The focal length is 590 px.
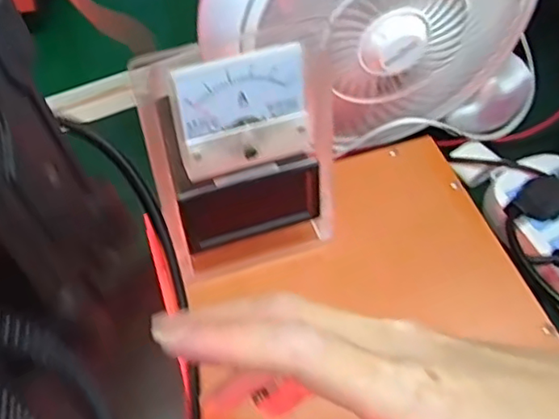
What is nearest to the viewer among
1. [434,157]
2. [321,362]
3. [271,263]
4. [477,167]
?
[321,362]

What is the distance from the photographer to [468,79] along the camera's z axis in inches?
16.17

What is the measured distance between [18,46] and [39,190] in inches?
2.30

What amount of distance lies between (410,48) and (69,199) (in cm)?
21.4

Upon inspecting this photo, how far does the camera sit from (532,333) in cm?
34.5

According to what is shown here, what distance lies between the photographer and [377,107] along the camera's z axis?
0.407 metres

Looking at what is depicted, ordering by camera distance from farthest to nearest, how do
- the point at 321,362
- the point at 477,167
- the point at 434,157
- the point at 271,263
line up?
the point at 477,167 > the point at 434,157 > the point at 271,263 > the point at 321,362

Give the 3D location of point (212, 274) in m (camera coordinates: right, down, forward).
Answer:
(-0.040, 0.035, 0.343)

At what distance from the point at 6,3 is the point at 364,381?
185mm

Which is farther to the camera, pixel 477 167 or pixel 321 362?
pixel 477 167

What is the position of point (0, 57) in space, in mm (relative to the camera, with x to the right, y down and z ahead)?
(-105, -58, 209)

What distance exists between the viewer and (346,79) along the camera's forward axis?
14.70 inches

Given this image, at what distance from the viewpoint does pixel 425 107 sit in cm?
41.2

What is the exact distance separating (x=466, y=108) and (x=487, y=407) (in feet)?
0.994

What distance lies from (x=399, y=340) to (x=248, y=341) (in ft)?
0.167

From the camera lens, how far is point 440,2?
338 mm

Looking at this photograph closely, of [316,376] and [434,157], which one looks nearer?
[316,376]

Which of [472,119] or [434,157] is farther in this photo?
[472,119]

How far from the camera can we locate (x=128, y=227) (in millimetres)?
311

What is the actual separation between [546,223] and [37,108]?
334 mm

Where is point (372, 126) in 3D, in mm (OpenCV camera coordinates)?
(66, -62, 418)

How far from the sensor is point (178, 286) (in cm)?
30.7

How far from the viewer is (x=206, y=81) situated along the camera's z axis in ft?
0.828
